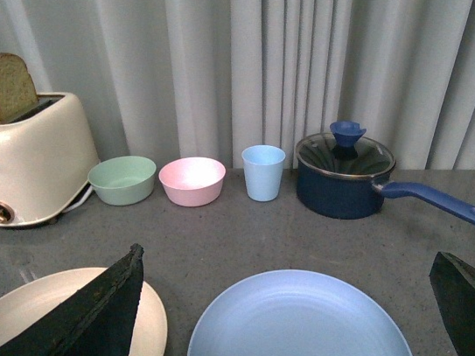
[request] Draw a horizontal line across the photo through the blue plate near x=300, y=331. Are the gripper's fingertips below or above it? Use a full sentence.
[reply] In the photo, the gripper's fingertips are above the blue plate near x=300, y=331.
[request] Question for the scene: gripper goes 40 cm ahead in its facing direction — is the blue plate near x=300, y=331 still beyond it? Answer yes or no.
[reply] No
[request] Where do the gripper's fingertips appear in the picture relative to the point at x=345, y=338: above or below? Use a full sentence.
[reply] The gripper's fingertips appear above the point at x=345, y=338 in the picture.
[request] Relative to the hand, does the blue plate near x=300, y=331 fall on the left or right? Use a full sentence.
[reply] From the hand's current position, the blue plate near x=300, y=331 is to the right.
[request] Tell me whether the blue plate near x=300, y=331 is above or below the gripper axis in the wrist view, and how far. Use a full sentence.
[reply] In the eye-in-hand camera, the up/down gap between the gripper's aim and the blue plate near x=300, y=331 is 26.7 cm down.
